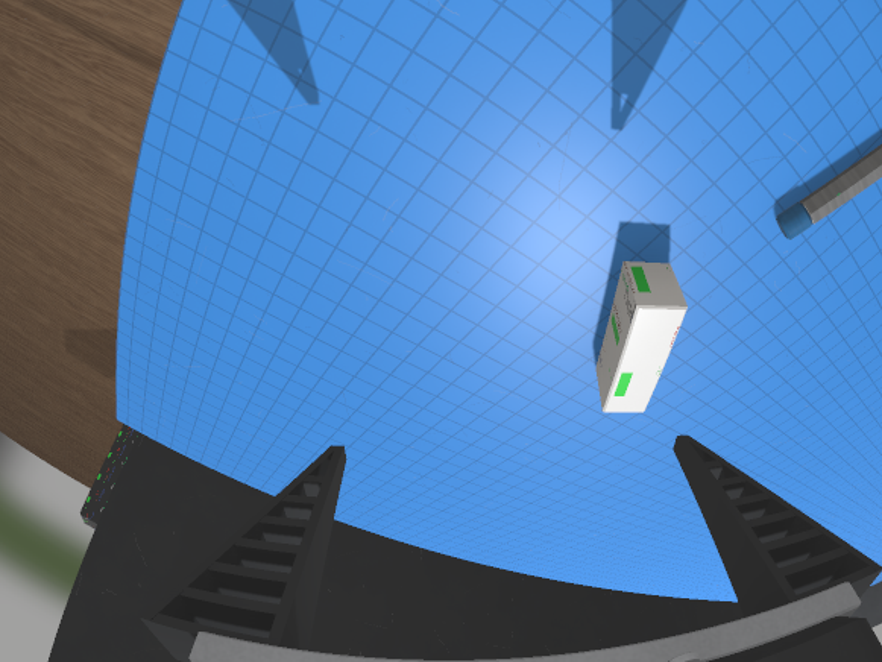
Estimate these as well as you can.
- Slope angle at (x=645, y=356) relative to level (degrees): 0 degrees
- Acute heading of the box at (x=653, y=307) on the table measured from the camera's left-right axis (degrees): 87 degrees
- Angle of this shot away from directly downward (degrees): 46 degrees
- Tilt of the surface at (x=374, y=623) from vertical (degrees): 0 degrees
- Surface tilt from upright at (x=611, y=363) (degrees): 1 degree
